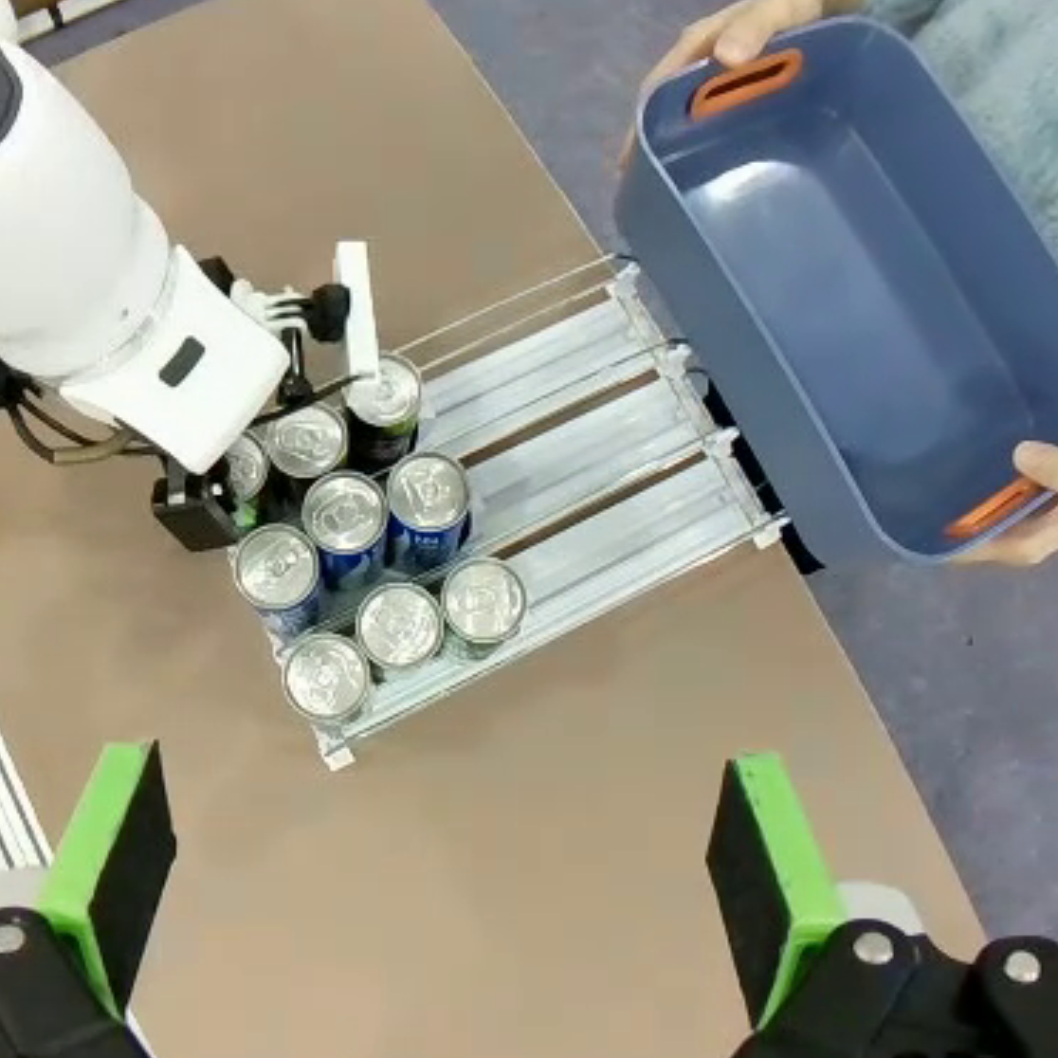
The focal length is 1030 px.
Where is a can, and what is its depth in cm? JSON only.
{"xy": [277, 564], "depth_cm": 60.3}
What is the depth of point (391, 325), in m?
0.803
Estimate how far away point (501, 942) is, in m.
0.678
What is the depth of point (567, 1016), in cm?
66.4
